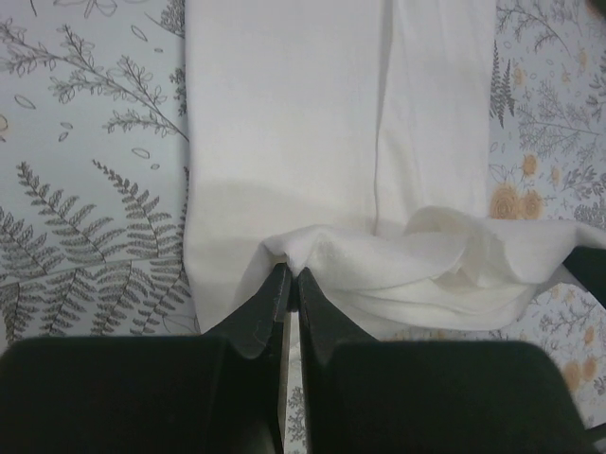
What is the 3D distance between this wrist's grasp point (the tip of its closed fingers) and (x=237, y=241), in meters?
0.068

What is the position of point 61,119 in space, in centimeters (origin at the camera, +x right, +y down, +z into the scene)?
(-10.8, -5.1, 16.9)

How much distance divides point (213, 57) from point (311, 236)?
0.122 m

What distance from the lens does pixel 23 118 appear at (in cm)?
16.2

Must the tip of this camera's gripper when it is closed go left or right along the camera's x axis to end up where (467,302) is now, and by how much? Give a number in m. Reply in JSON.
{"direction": "right", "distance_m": 0.092}

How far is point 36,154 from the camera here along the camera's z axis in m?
0.165

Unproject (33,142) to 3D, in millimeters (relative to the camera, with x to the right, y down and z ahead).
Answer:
(-117, -40, 164)

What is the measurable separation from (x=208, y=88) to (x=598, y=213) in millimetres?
442

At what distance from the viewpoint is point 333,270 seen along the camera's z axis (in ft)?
0.505

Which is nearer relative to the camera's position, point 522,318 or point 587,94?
point 522,318

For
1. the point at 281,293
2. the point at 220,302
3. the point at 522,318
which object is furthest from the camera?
the point at 522,318

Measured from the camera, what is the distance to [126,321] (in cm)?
18.6

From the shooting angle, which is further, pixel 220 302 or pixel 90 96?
pixel 220 302

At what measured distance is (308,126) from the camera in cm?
23.0

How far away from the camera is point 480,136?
308mm

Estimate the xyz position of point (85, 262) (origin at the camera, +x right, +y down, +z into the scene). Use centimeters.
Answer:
(-10.0, 1.5, 17.6)

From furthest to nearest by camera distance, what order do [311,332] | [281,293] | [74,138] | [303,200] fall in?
[303,200] → [74,138] → [281,293] → [311,332]

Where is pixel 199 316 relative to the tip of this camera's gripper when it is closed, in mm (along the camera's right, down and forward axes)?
(-51, 28, 51)

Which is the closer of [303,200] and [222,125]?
[222,125]

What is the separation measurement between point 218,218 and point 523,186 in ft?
0.945

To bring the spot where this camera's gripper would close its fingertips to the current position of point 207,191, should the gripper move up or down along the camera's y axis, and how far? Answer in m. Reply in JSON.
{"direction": "up", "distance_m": 0.039}

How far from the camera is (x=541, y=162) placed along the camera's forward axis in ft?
1.155

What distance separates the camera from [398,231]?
0.865ft

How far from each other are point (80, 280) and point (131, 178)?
0.055 meters

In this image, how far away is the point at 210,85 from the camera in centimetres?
20.0

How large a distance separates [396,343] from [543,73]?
417mm

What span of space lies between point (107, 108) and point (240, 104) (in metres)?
0.068
